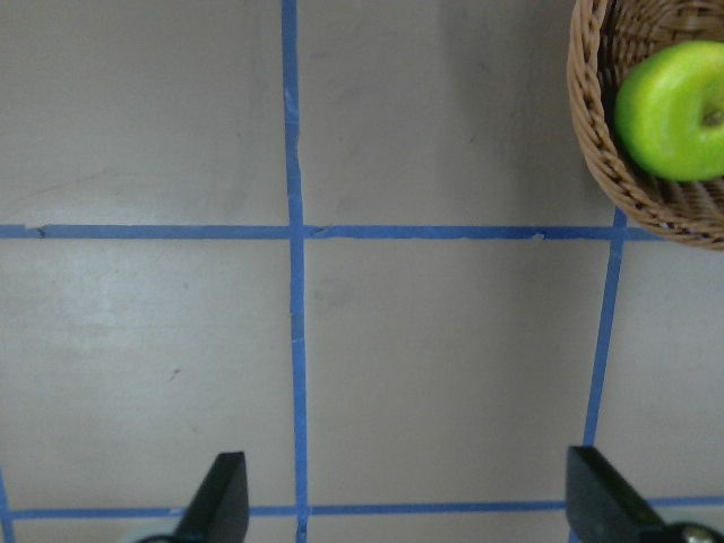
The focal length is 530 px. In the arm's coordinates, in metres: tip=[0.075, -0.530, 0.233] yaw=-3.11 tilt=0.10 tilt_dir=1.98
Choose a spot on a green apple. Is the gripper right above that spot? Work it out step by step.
Green apple: at (670, 101)
Spot straight below the gripper: (369, 286)
Error right in the picture ≈ 0.168 m
Error up in the picture ≈ 0.121 m
Picture right, in the arm's axes = (cos(yaw), sin(yaw)) = (cos(-3.11), sin(-3.11)) = (-1.000, -0.032)
Picture up, in the arm's axes = (-sin(yaw), cos(yaw)) = (0.032, -1.000)
Move = error right * picture right + error up * picture up = 0.168 * (-1.000, -0.032) + 0.121 * (0.032, -1.000) = (-0.164, -0.126) m
Goal = tip + move = (0.075, -0.530) + (-0.164, -0.126) = (-0.089, -0.656) m
Length of the move = sqrt((-0.164)^2 + (-0.126)^2) = 0.207 m
Lined up (within 0.02 m)? 0.207 >= 0.02, so no
